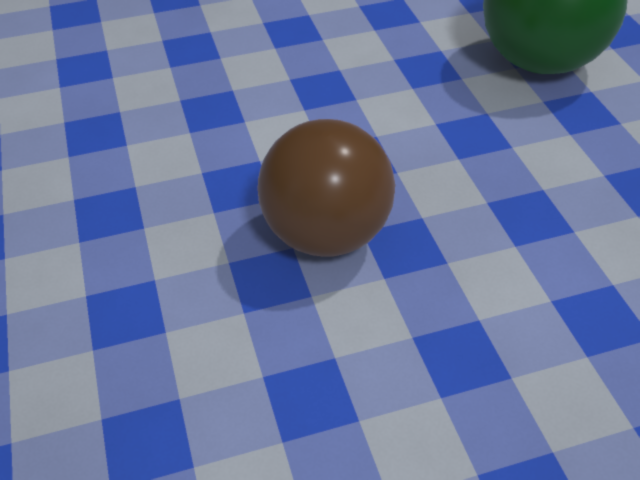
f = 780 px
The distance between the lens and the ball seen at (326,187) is 20.7 centimeters.
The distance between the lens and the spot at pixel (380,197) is 21.4 centimeters.
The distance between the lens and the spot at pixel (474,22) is 32.3 centimeters.
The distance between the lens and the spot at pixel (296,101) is 28.8 centimeters.
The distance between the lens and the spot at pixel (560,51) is 27.1 centimeters.
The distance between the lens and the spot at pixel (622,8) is 27.0 centimeters.
